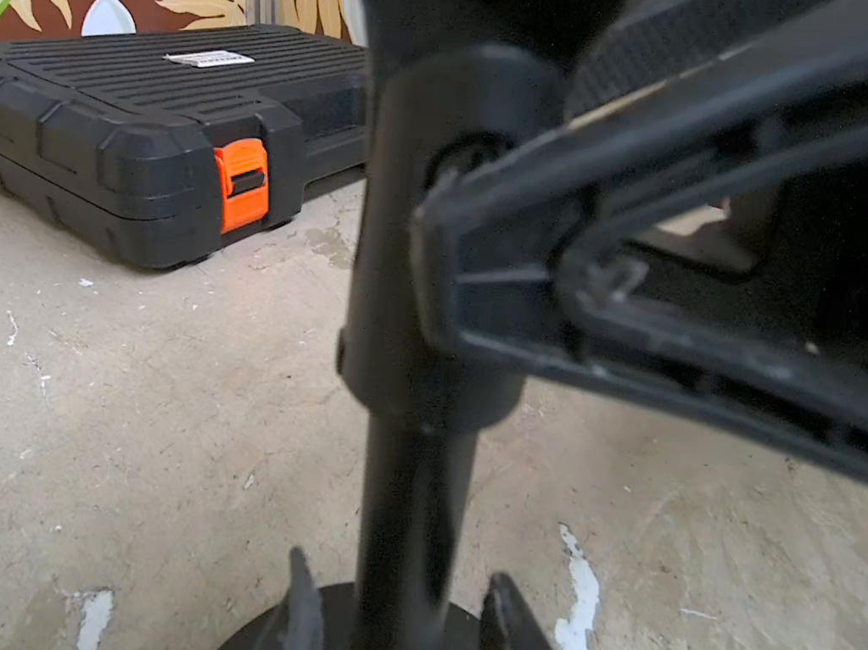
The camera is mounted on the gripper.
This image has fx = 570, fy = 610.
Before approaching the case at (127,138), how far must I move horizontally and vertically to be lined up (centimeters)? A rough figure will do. Left by 15 centimeters / up by 2 centimeters
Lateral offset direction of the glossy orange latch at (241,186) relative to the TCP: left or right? Left
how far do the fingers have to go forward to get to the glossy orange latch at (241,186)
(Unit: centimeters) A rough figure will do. 27 centimeters
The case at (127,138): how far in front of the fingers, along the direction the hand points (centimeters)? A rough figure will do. 24 centimeters
